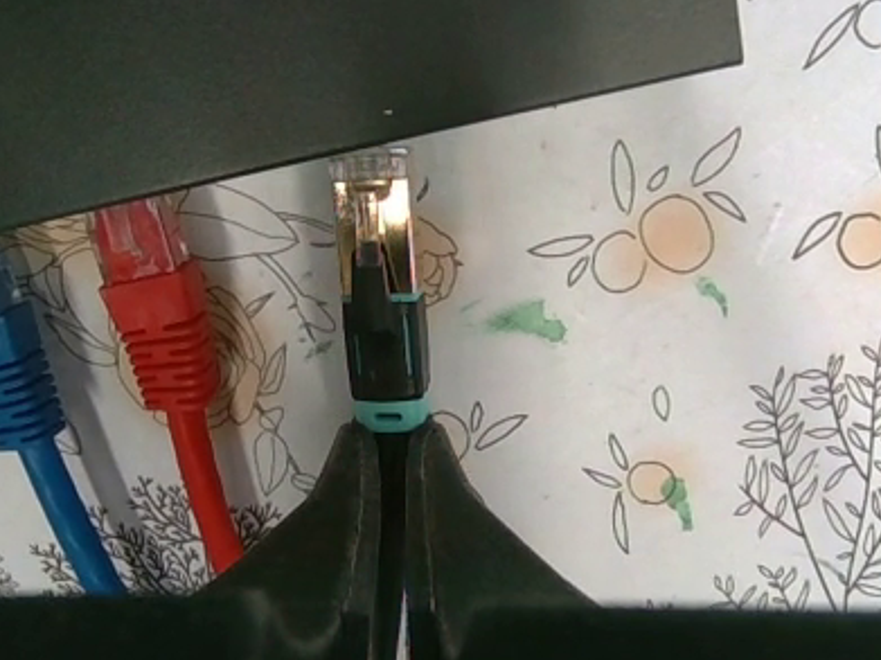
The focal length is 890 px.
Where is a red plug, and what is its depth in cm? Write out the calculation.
Pixel: (152, 291)
Opposite edges: (142, 398), (217, 368)
Size in the image = √((217 - 142)² + (398 - 368)²) = 81 px
Actual size ≈ 1.2 cm
Distance from the camera = focal length × actual size / size in the image = 890 × 1.2 / 81 = 13.2 cm
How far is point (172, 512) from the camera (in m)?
0.16
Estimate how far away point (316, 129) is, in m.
0.11
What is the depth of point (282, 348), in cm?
14.9
